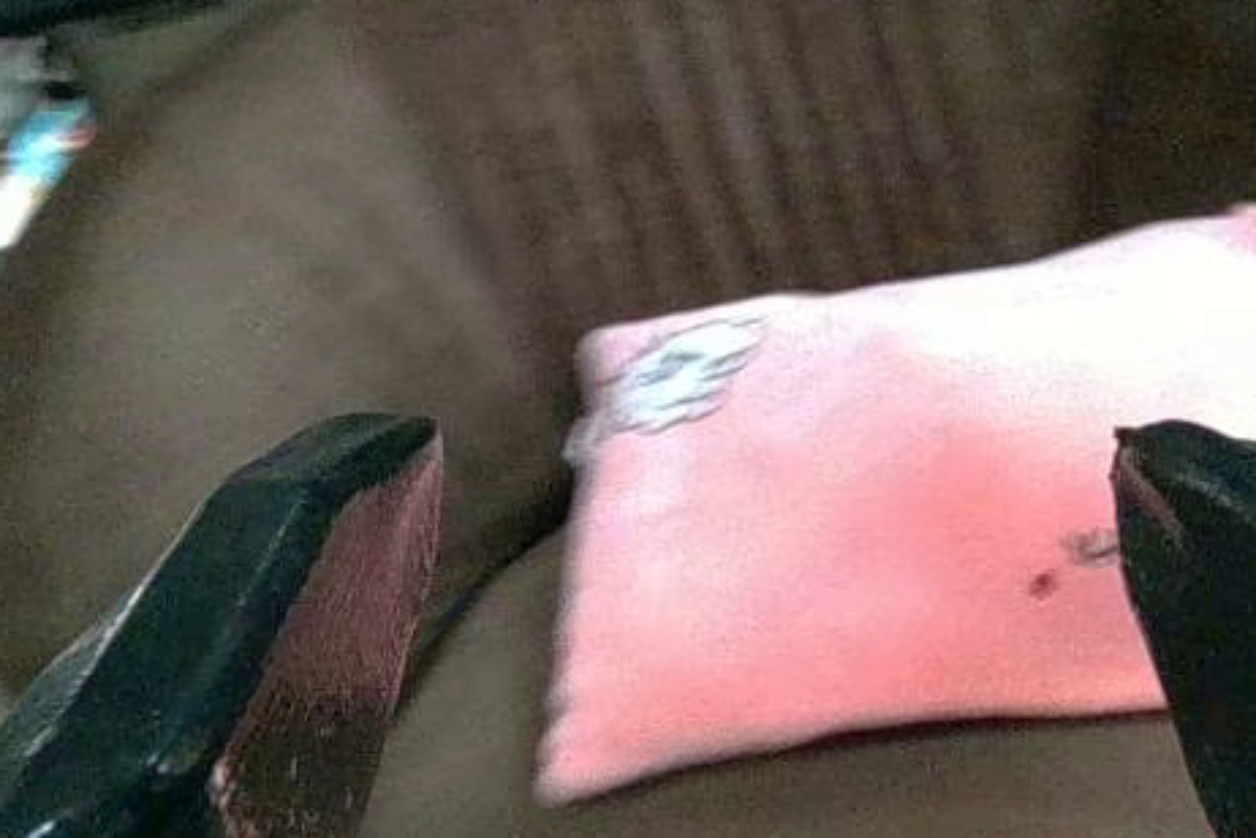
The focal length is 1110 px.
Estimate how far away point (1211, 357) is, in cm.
46.5
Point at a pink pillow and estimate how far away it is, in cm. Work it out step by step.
Position in the image: (841, 512)
Endpoints: (907, 284), (988, 714)
Apparent size = √((988 - 907)² + (714 - 284)²) = 438 px
Real size ≈ 19.8 cm
Distance from the camera = focal length × real size / apparent size = 1110 × 19.8 / 438 = 50.2 cm
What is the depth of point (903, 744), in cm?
48.3
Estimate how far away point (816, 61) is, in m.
0.614
